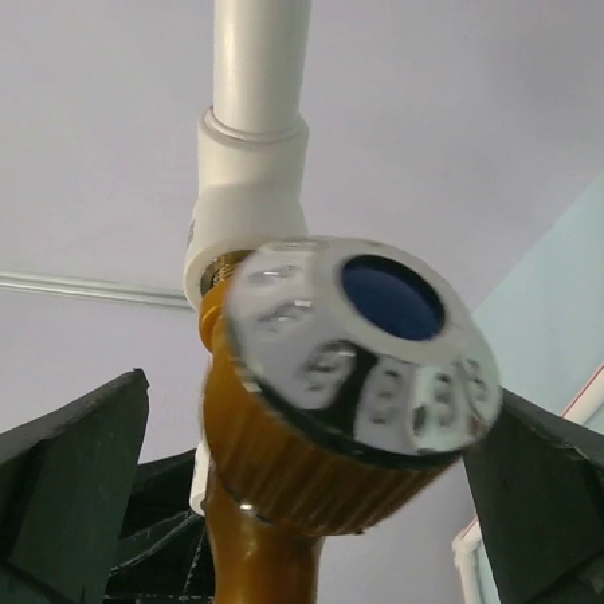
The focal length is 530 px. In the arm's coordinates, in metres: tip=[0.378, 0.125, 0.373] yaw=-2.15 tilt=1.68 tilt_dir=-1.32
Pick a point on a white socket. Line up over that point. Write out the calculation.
White socket: at (253, 200)
Where the gripper would land: right of the picture
Gap right in the picture ≈ 0.050 m (as if seen from straight overhead; perspective puts the point's pixel left of the landing spot)
Gap up in the picture ≈ 0.013 m
Picture right, in the arm's axes = (cos(yaw), sin(yaw)) = (cos(-2.15), sin(-2.15)) = (-0.547, -0.837)
Picture up, in the arm's axes = (-sin(yaw), cos(yaw)) = (0.837, -0.547)
Move = gap right · picture right + gap up · picture up = 0.050 · (-0.547, -0.837) + 0.013 · (0.837, -0.547) = (-0.016, -0.049) m
Target = tip + move = (0.378, 0.125) + (-0.016, -0.049) = (0.362, 0.076) m
Distance to move = √((-0.016)² + (-0.049)²) = 0.052 m
Already lined up (within 0.02 m)? 0.052 ≥ 0.02, so no
